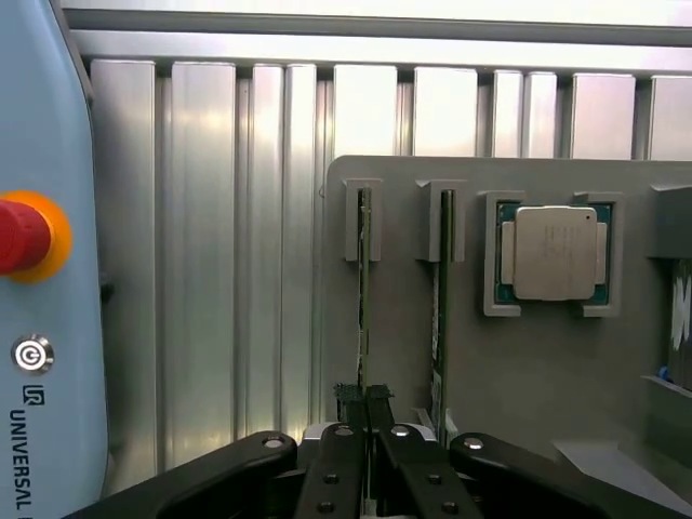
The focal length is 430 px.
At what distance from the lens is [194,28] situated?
209mm

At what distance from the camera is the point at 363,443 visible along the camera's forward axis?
0.104 m

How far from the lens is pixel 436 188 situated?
0.602ft

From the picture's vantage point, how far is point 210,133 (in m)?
0.210

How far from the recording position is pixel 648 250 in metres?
0.208

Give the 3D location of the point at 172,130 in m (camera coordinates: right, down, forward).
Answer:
(-0.086, -0.067, 0.210)

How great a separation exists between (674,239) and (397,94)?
0.148m

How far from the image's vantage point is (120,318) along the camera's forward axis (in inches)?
8.42

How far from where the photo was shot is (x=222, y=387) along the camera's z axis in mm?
218

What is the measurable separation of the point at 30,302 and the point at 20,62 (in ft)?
0.318

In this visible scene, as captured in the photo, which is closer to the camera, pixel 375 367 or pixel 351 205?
pixel 351 205

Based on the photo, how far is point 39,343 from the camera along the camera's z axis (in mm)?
177

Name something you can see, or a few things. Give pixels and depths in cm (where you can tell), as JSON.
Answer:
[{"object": "teach pendant", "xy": [38, 270], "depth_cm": 17.2}, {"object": "ram", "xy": [366, 281]}, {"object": "grey holder", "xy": [519, 368], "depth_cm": 21.0}, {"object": "square silver processor", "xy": [554, 252], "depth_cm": 19.3}, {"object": "slatted table", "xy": [215, 270], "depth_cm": 21.4}]

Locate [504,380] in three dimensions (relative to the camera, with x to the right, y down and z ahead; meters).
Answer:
(0.079, 0.057, 0.210)

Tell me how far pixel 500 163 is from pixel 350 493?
17.3 centimetres

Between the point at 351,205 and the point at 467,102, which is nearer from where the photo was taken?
the point at 351,205

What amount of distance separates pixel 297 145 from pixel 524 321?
14.2 cm
